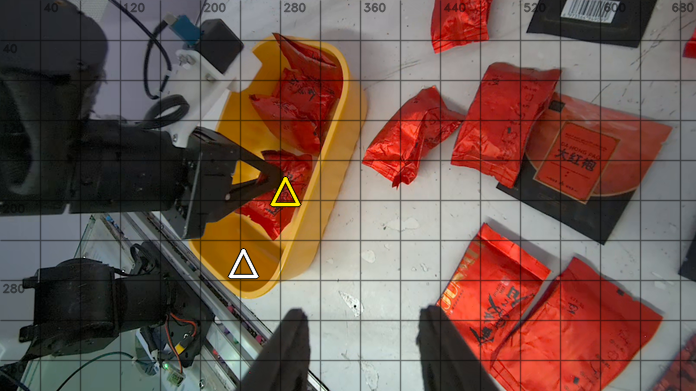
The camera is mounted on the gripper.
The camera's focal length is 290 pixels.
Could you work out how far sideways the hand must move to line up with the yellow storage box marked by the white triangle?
left 13.5 cm
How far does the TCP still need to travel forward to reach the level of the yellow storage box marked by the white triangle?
18.0 cm
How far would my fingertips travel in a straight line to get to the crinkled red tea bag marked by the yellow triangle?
23.2 cm
